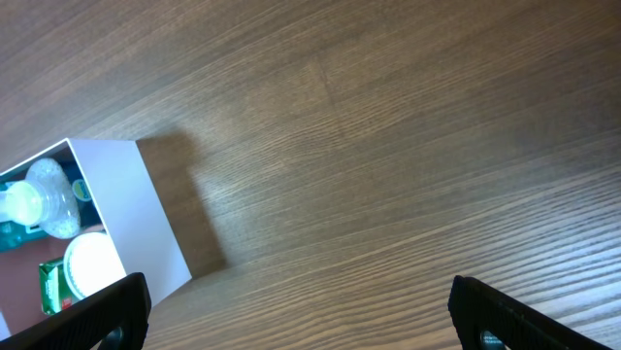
[INFO] depth at pixel (175, 179): 38.9 cm.
[INFO] pixel (266, 203) observed depth: 36.9 cm.
[INFO] pixel (473, 30) → pixel (175, 179) length: 37.2 cm.
[INFO] pixel (473, 30) range from camera: 31.5 cm.
[INFO] pixel (84, 199) depth from viewpoint: 33.1 cm.
[INFO] distance camera to pixel (164, 318): 40.6 cm.
